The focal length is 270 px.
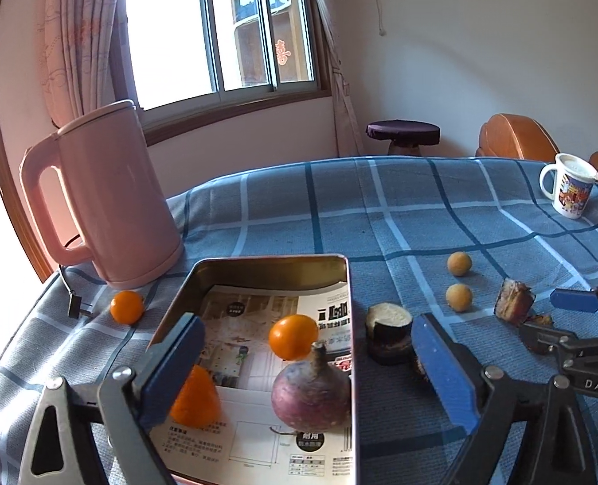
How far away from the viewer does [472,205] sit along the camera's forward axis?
366mm

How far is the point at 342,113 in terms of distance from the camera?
7.193 feet

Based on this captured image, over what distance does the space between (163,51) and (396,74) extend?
6.465 ft

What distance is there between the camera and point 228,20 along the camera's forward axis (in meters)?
1.173

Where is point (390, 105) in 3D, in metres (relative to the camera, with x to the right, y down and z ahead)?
(0.850, -1.285, 2.199)

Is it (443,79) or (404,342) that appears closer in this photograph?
(404,342)

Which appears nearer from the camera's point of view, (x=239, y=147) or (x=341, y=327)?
(x=341, y=327)

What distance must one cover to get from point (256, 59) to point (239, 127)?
0.583 m

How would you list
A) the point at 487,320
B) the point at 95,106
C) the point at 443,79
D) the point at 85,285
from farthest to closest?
1. the point at 443,79
2. the point at 95,106
3. the point at 85,285
4. the point at 487,320

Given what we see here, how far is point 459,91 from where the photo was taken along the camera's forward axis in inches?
71.01

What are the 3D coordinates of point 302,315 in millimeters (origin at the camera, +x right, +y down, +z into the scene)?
(2, 57, 207)

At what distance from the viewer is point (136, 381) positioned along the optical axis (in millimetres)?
67

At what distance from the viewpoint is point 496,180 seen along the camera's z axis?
0.376 m

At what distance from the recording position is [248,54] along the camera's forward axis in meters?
1.408

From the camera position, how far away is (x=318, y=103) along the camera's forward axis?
6.545 ft

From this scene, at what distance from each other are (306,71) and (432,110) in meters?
1.181

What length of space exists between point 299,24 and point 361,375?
2.455 m

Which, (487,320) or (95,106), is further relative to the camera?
(95,106)

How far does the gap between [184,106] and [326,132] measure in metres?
1.384

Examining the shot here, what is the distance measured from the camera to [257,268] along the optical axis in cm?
25.8

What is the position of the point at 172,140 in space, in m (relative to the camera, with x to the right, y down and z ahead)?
(-0.559, -0.448, 1.042)

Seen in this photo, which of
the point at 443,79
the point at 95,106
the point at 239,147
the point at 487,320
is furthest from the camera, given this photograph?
the point at 443,79

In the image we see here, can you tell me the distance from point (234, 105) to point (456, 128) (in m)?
1.931
